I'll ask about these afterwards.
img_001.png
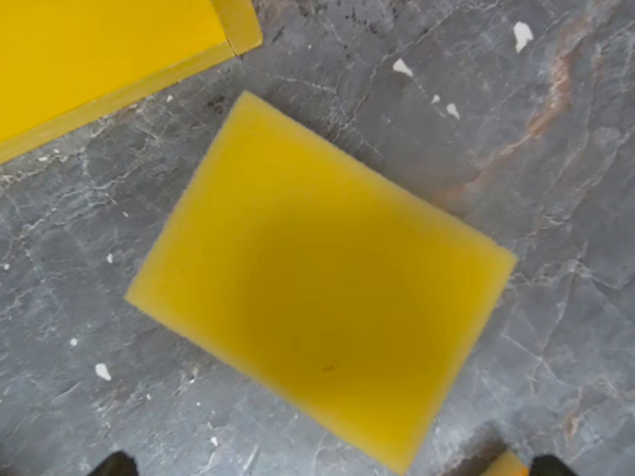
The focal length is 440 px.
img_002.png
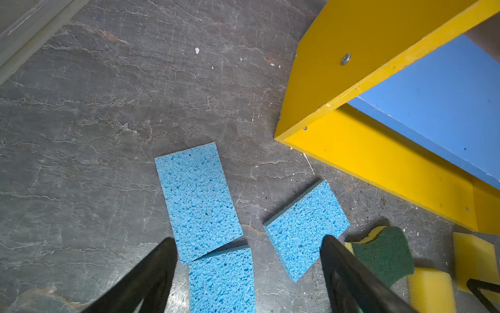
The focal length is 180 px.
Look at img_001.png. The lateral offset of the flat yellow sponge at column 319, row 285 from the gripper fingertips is 8mm left.
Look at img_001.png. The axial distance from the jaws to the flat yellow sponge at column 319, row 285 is 53mm.
